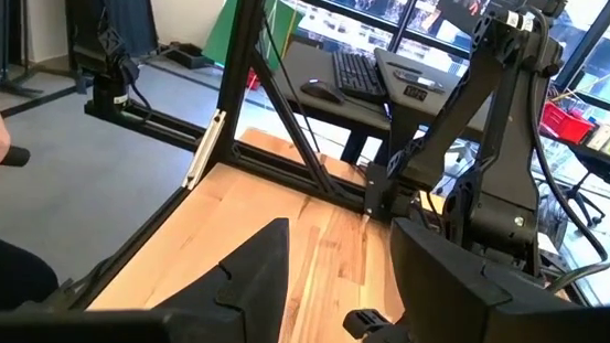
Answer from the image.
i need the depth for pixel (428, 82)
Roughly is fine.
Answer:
I'd estimate 1.17 m.
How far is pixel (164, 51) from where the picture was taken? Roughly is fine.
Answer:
I'd estimate 3.21 m.
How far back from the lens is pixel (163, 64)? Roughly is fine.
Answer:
3.15 m.
